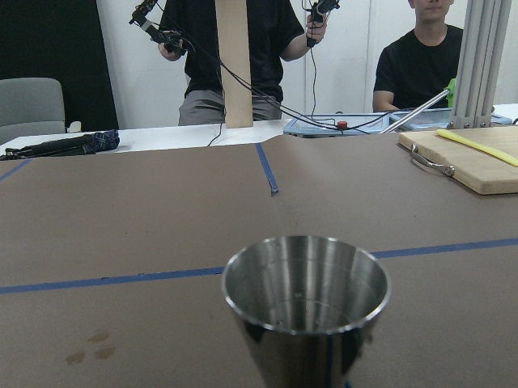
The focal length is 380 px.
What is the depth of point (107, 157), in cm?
65.6
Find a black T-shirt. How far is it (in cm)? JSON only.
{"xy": [414, 70], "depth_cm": 174.3}
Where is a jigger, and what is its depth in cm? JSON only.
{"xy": [306, 297], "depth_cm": 13.5}
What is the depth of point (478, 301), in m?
0.270
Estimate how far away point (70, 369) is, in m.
0.230
